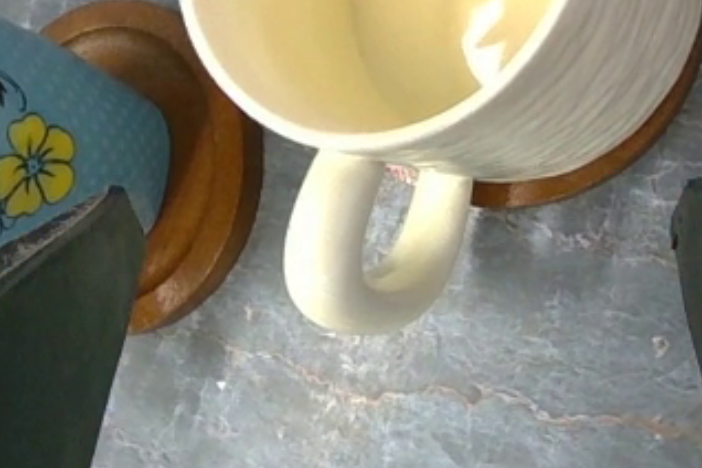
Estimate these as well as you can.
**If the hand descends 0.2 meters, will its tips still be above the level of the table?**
No.

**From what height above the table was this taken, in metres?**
0.253

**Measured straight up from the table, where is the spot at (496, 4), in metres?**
0.016

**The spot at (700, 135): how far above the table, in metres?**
0.000

